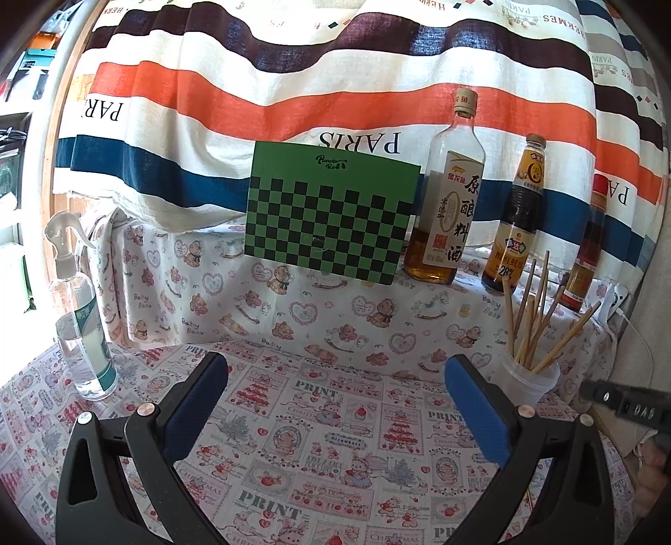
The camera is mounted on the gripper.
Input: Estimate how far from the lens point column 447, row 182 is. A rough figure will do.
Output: 26 centimetres.
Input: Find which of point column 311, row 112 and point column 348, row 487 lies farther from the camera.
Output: Point column 311, row 112.
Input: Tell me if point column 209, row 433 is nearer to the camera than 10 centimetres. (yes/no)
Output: No.
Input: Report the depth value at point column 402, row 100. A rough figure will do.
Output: 30 centimetres.
